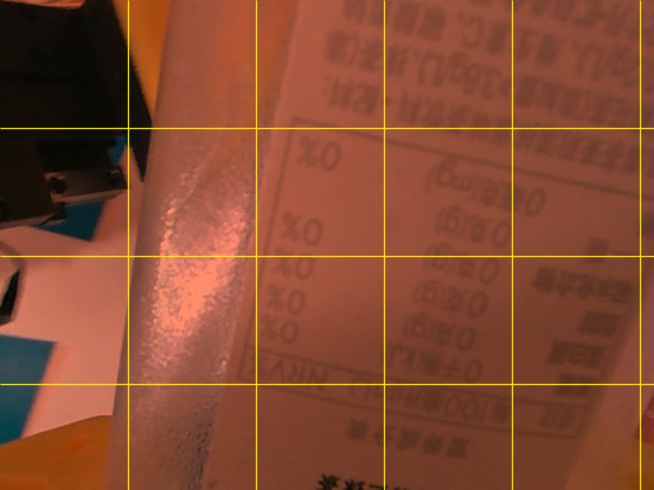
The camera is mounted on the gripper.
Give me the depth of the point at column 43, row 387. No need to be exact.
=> 27 inches.
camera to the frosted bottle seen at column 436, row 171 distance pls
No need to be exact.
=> 2 inches.
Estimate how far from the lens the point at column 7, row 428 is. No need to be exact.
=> 26 inches.
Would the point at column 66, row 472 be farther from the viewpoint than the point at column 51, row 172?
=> No.
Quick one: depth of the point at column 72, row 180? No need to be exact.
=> 7 inches.
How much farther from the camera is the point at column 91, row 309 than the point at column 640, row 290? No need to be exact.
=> 25 inches.
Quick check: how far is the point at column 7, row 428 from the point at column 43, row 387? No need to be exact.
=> 2 inches.
